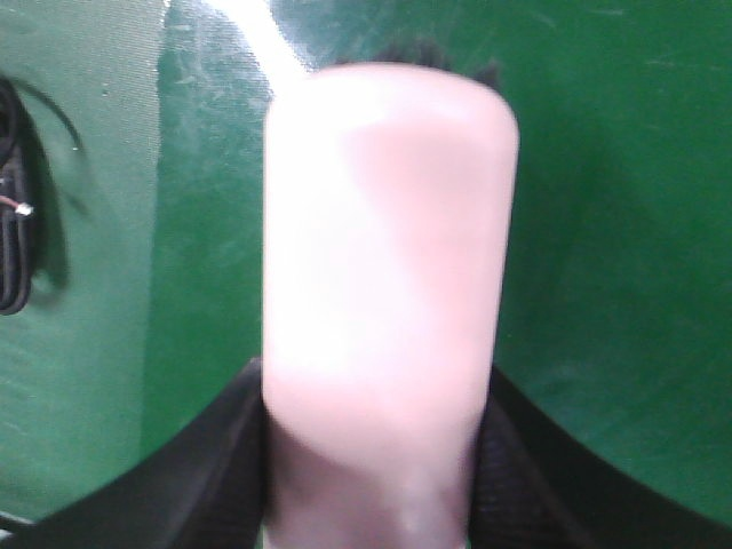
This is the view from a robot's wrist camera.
[INFO] point column 609, row 368 depth: 0.233 m.
[INFO] point column 509, row 525 z distance from camera: 0.062 m.
[INFO] camera-to-point column 70, row 68 distance: 0.239 m.
[INFO] sensor-to-point column 58, row 447 distance: 0.288 m.
